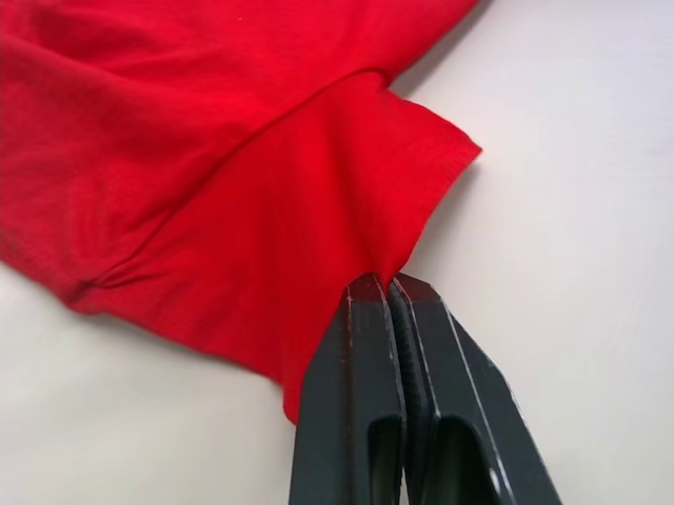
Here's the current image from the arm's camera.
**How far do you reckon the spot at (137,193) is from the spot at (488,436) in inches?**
5.7 inches.

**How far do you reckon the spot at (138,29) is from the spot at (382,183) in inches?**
5.8 inches.

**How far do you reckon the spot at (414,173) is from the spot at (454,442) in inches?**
2.9 inches.

